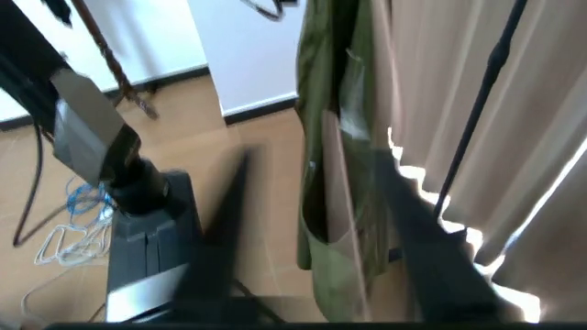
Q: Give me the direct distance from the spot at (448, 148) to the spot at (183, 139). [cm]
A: roughly 158 centimeters
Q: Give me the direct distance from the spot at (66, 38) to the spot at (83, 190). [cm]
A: roughly 118 centimeters
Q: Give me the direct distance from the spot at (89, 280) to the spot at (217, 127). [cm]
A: roughly 112 centimeters
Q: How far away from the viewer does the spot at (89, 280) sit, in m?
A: roughly 1.30 meters
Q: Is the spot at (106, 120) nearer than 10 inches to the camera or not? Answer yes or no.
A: no
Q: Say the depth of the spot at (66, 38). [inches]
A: roughly 82 inches
